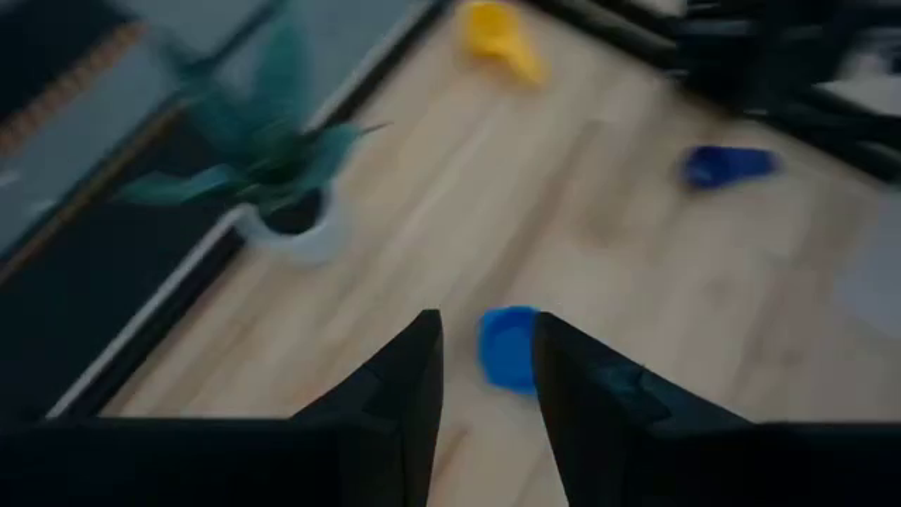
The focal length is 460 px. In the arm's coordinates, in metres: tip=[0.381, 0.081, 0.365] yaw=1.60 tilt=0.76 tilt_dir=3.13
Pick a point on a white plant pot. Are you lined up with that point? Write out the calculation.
White plant pot: pixel (311, 248)
Where the gripper would land if lowered vertically: (452, 427)
Offset right in the image ≈ -0.144 m
Offset up in the image ≈ 0.169 m
Image right, in the arm's axes = (cos(yaw), sin(yaw)) = (cos(1.60), sin(1.60)) = (-0.029, 1.000)
Image up, in the arm's axes = (-sin(yaw), cos(yaw)) = (-1.000, -0.029)
Move = offset right · image right + offset up · image up = -0.144 · (-0.029, 1.000) + 0.169 · (-1.000, -0.029) = (-0.165, -0.149) m
Target = tip + move = (0.381, 0.081) + (-0.165, -0.149) = (0.216, -0.068) m
Distance to move = √((-0.165)² + (-0.149)²) = 0.222 m
Lined up (within 0.02 m)? 0.222 ≥ 0.02, so no
